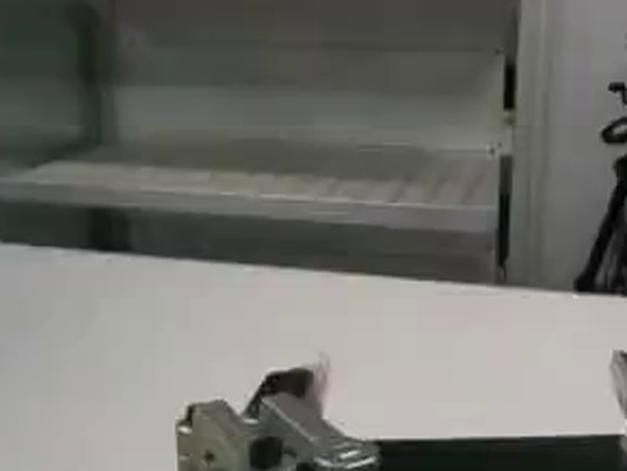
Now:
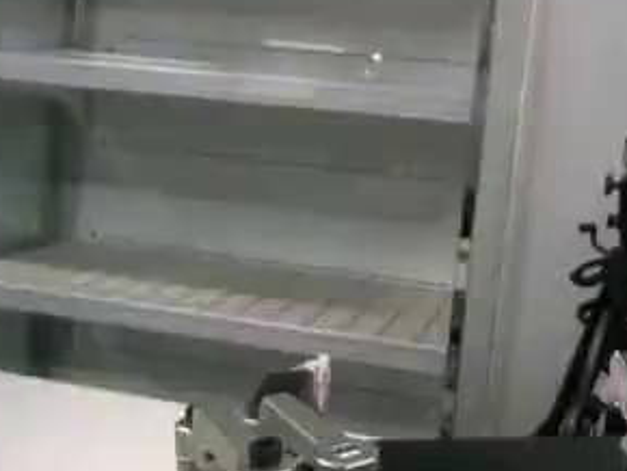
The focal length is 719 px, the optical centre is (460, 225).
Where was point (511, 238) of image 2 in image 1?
[539, 103]
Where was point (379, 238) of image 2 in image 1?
[413, 112]
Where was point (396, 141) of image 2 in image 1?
[422, 14]
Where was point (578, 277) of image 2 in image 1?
[609, 135]
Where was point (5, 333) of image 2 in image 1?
[71, 230]
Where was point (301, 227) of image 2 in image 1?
[336, 108]
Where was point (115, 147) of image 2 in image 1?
[146, 43]
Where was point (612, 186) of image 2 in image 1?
out of view
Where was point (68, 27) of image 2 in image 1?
out of view
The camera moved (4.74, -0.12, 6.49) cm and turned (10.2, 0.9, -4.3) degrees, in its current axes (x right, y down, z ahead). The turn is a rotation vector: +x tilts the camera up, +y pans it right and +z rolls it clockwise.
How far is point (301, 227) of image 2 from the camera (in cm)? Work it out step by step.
In image 1: (336, 108)
Lens distortion: small
Corrected for the turn = (336, 108) rotated by (-10.2, -0.9, 4.3) degrees = (330, 228)
Shift in x = 330 - 301 = 29 px
Pixels from centre = 330 - 460 = -130 px
Depth = (focal length * move right - pixels from centre * move ahead) / shift = (719 * 4.74 - (-130) * 6.49) / 29 = (3408.06 - (-843.7)) / 29 = 4251.76 / 29 = 146.6 cm
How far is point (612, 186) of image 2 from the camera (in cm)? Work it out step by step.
In image 1: out of view, so can't triangulate
Depth ~ 117.1 cm
